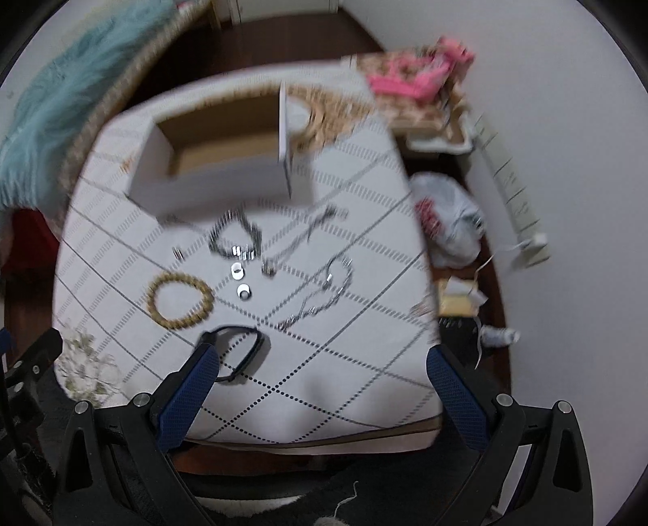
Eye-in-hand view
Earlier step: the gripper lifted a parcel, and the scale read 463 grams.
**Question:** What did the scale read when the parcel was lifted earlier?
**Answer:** The scale read 463 grams.

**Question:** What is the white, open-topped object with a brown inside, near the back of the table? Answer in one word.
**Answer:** Box

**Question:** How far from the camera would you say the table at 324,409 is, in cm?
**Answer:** The camera is 21.9 cm from the table at 324,409.

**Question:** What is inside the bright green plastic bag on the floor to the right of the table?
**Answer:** The plastic bag to the right of the table is whitish with some red on it, not bright green.

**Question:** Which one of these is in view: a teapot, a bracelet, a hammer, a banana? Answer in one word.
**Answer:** Bracelet

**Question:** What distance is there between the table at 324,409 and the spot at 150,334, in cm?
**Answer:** It's about 21.0 cm.

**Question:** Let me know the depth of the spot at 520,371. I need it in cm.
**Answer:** Maybe 51.7 cm.

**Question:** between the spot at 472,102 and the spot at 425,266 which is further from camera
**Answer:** The spot at 472,102 is the farther one.

